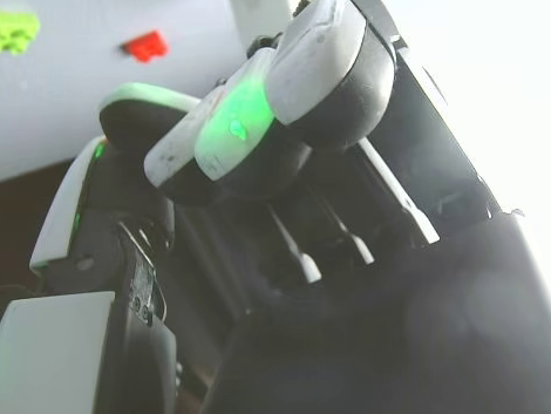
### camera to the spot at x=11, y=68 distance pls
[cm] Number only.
34.2

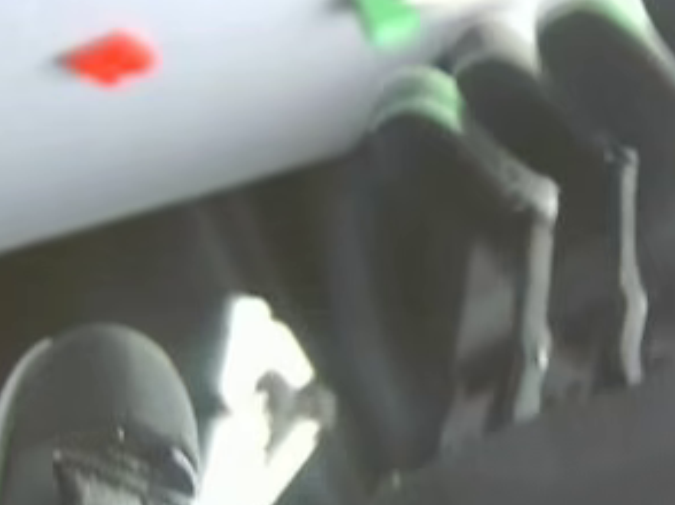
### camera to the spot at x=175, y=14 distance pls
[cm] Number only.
43.3

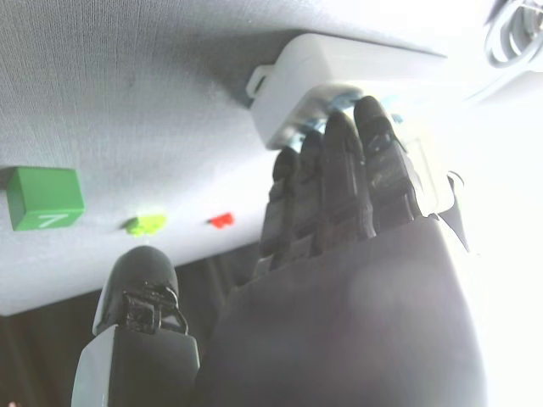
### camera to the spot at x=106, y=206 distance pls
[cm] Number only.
25.0

